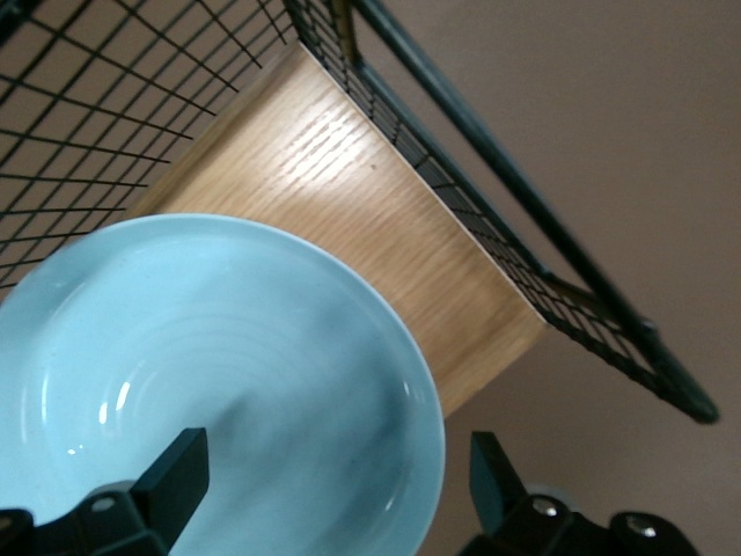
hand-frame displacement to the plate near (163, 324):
Left 72 mm / up 40 mm / forward 17 mm
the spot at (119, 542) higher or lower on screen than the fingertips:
Lower
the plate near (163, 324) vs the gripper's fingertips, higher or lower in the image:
Higher
